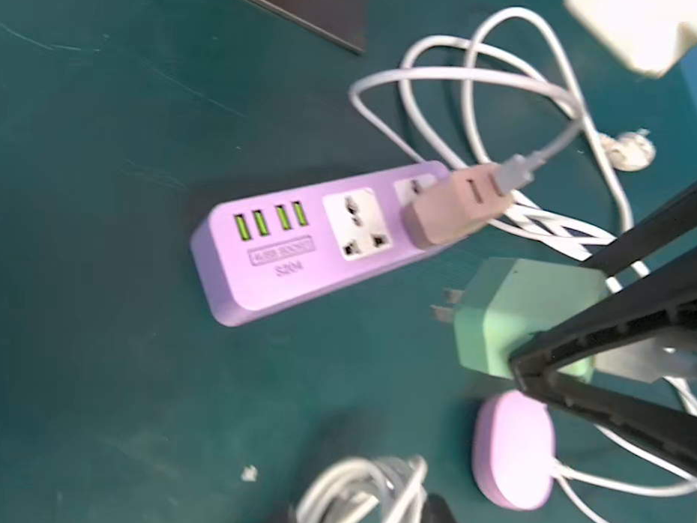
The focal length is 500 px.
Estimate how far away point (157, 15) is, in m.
0.273
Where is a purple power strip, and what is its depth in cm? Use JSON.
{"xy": [286, 246], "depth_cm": 23.6}
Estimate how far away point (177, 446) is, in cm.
21.4
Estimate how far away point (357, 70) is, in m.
0.337
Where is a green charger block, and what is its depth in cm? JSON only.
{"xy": [521, 297], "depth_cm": 17.2}
